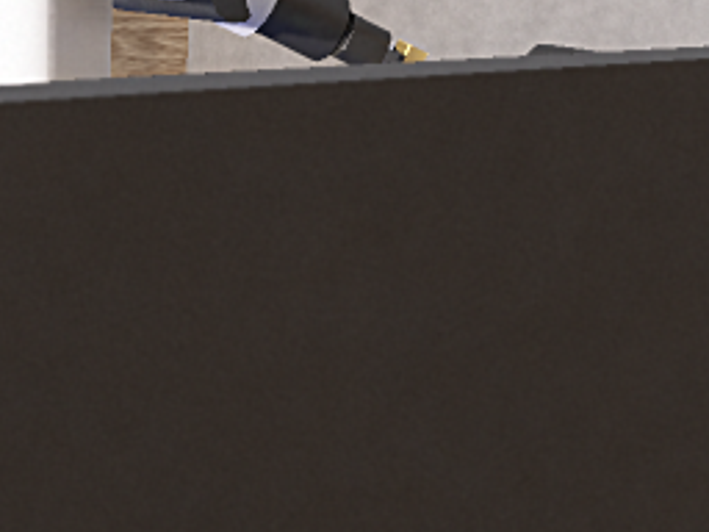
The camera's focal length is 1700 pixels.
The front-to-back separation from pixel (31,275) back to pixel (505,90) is 0.09 m.
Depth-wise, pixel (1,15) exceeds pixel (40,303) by 0.57 m.
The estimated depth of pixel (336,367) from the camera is 0.40 m.
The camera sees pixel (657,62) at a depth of 0.46 m.
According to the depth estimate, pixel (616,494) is 0.49 m from the camera.
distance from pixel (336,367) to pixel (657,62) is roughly 0.13 m
